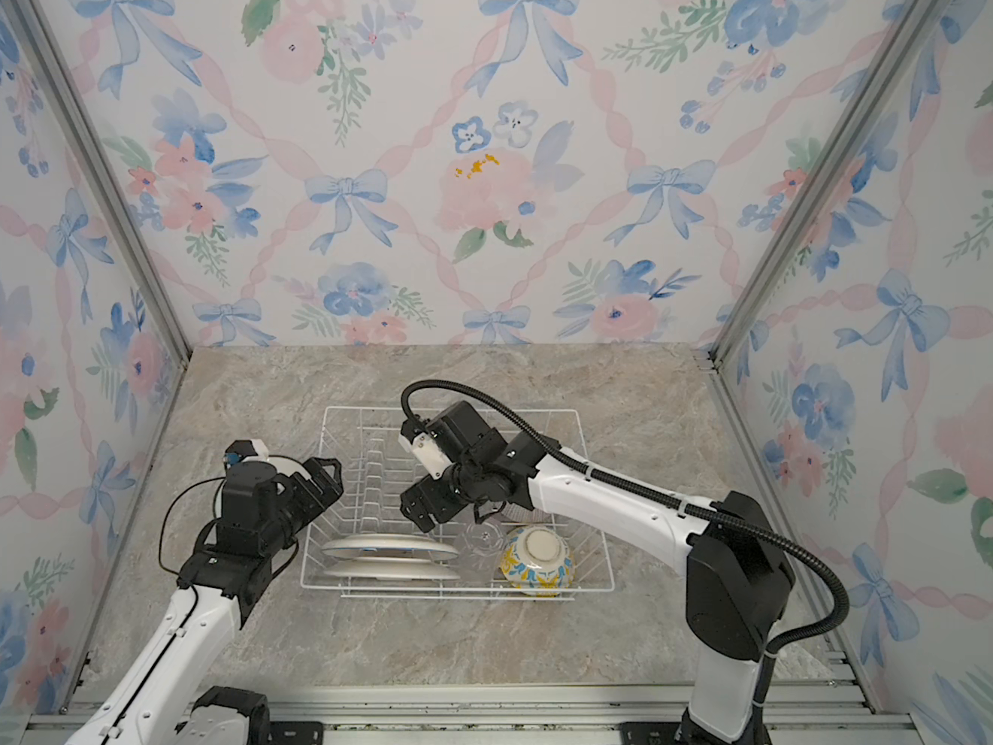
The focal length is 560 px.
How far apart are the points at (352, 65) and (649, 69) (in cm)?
43.8
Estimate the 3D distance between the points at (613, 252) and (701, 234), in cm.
15.7
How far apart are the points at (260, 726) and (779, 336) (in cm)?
109.8
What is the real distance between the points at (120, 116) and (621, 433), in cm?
102.0
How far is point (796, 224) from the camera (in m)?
0.978
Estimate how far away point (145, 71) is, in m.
0.822
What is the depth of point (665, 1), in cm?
76.9
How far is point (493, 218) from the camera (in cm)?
101.3
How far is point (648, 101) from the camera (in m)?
0.864
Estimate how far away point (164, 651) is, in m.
0.497
